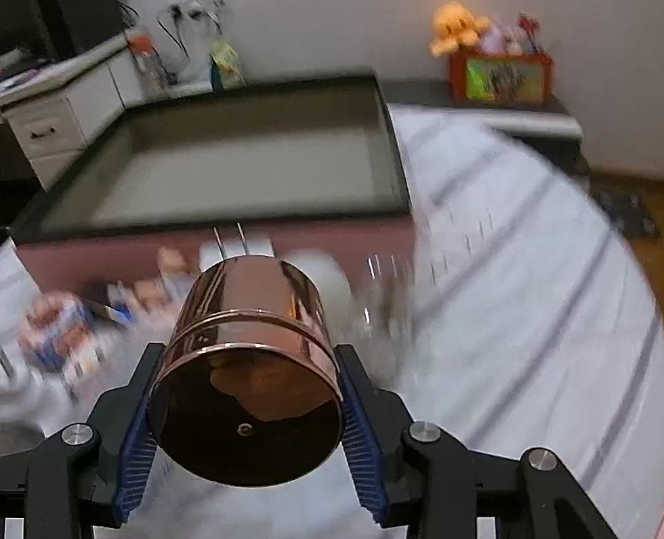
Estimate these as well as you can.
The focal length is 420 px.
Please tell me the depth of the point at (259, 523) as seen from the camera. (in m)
0.156 meters
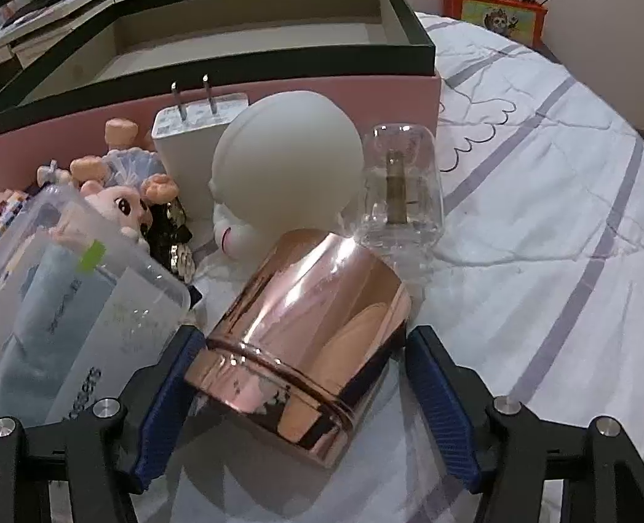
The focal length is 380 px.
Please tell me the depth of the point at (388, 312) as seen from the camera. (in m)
0.098 meters
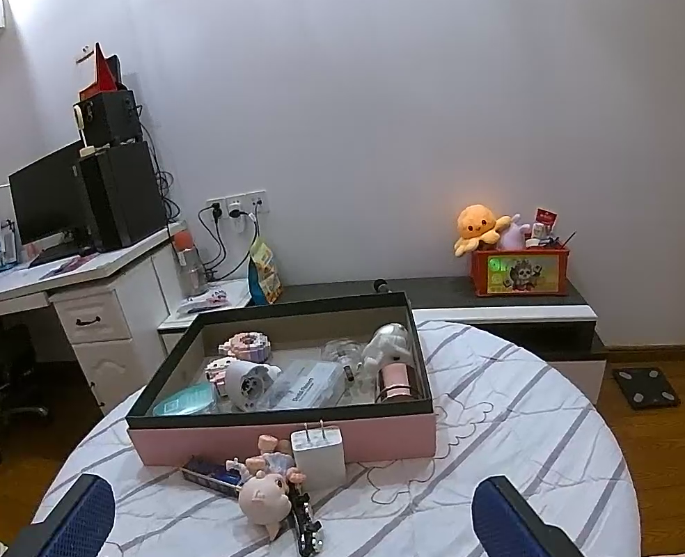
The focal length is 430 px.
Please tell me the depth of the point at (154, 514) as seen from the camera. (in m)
0.297 meters
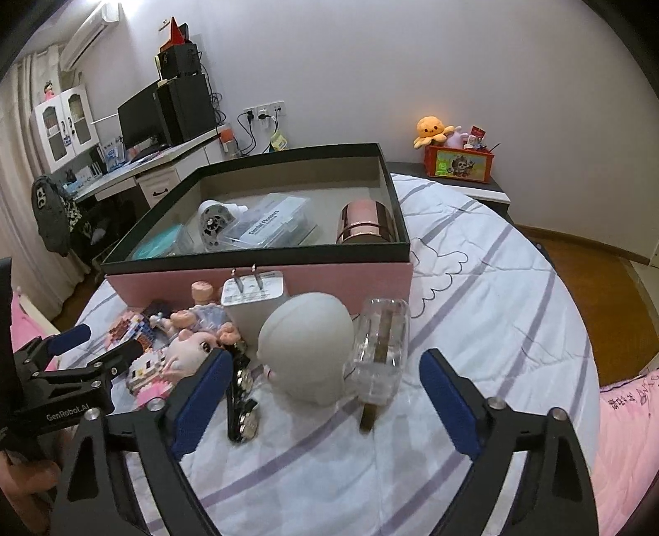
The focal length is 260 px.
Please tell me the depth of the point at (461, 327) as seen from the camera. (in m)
0.158 meters
